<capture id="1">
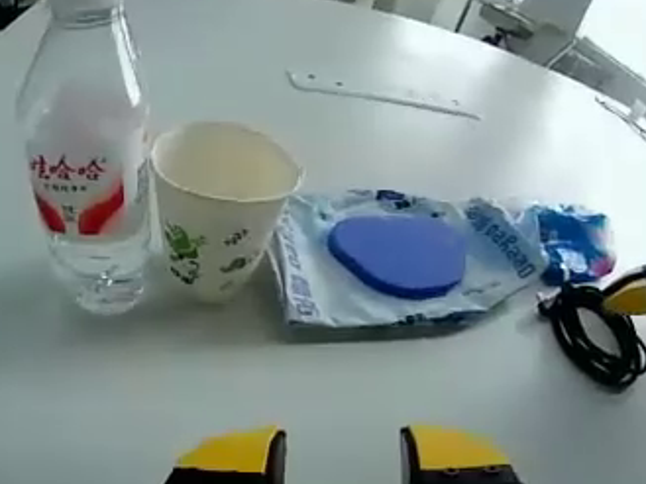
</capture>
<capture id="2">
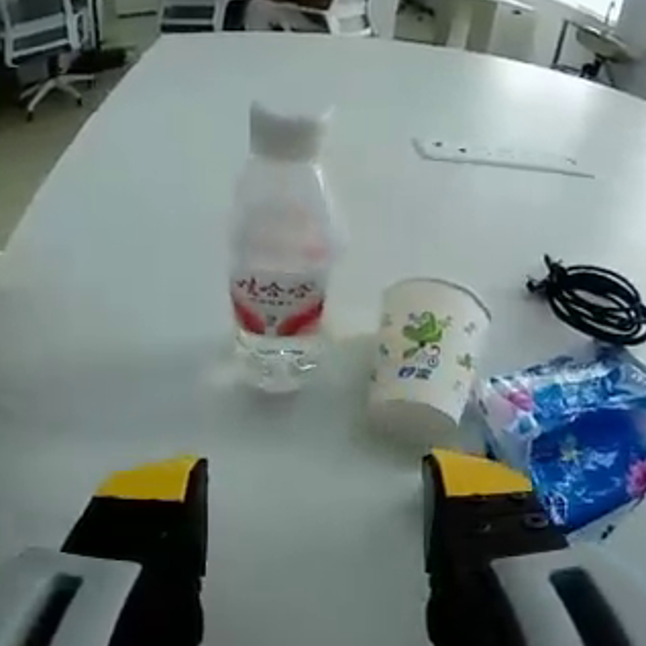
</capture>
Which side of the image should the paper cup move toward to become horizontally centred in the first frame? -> right
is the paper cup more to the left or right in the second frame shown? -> right
